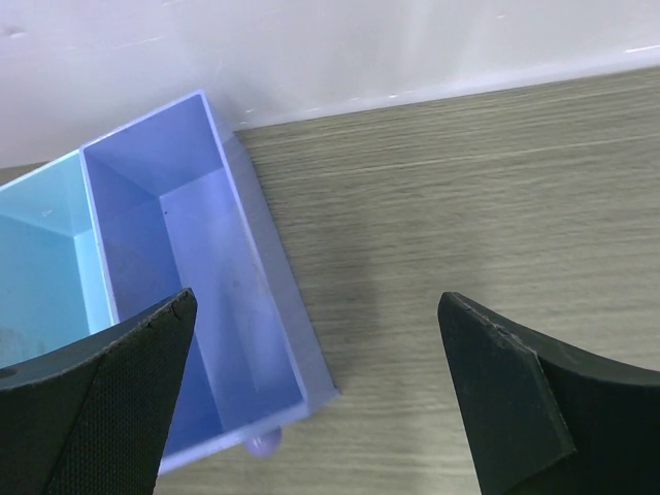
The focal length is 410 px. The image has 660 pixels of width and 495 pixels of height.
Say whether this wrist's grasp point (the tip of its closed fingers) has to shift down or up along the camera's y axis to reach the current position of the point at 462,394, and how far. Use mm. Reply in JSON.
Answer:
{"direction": "down", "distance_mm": 28}

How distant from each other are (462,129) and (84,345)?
0.23 meters

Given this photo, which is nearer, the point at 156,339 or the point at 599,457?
the point at 599,457

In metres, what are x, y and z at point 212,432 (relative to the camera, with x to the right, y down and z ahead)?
(-0.066, 0.103, 0.226)

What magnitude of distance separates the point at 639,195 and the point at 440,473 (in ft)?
0.59

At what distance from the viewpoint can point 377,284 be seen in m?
0.23

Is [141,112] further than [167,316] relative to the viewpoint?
Yes

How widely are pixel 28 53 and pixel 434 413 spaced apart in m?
0.28

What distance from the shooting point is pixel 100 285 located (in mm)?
274

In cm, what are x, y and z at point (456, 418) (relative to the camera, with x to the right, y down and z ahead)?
(6.5, 8.7, 20.9)

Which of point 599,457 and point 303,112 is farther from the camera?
point 303,112

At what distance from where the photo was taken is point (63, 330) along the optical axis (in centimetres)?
24.7

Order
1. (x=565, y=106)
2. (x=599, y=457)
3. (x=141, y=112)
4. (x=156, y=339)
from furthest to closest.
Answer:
(x=141, y=112), (x=565, y=106), (x=156, y=339), (x=599, y=457)

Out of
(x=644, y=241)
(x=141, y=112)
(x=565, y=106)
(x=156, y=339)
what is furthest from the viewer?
(x=141, y=112)

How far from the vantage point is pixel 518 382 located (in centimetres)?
9.3

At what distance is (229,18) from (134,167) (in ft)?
0.34

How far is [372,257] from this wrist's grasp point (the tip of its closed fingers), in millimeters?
95

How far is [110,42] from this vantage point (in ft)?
0.67

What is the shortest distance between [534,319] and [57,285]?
11.26 inches

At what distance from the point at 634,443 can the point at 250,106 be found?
0.836 ft

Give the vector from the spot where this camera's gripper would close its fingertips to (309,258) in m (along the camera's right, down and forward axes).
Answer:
(-0.009, -0.013, 0.099)

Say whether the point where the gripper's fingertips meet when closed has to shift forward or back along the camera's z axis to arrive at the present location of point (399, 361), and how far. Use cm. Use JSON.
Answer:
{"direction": "forward", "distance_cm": 7.3}

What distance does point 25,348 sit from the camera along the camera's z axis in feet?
0.72

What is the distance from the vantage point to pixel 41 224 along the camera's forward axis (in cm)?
25.7

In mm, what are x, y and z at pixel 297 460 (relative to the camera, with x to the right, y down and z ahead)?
(-18, 116, 222)

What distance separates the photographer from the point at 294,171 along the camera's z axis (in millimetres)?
265

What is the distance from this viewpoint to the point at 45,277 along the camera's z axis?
24.9cm
